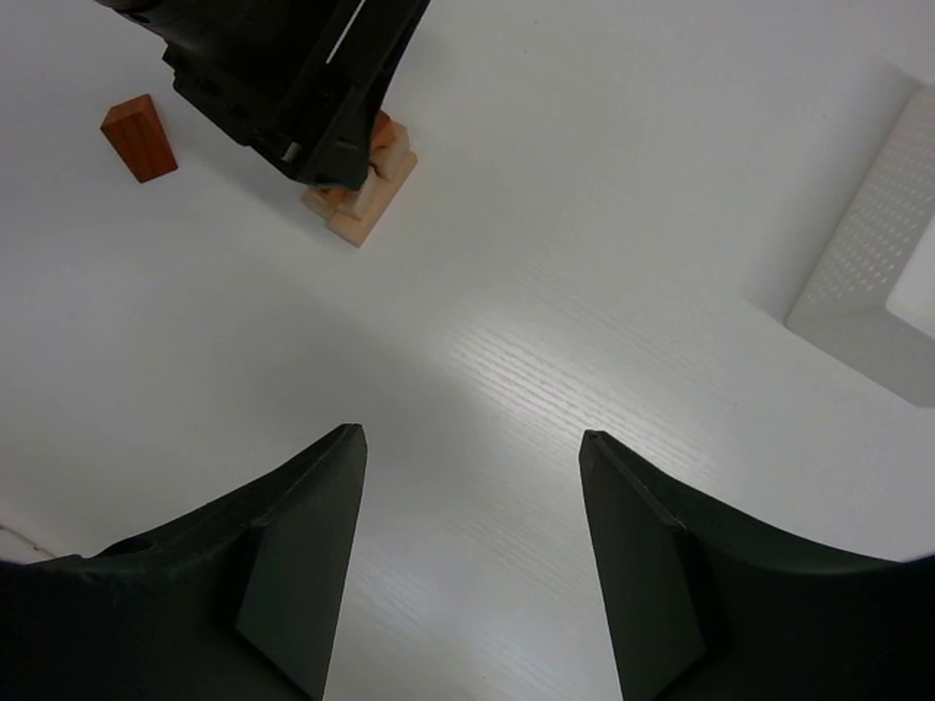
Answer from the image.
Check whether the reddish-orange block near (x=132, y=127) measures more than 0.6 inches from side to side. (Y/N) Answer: Y
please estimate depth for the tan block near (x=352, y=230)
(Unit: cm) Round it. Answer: 39 centimetres
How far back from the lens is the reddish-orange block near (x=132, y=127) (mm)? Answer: 377 millimetres
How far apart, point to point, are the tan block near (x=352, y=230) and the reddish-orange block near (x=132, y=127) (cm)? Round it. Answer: 16 centimetres
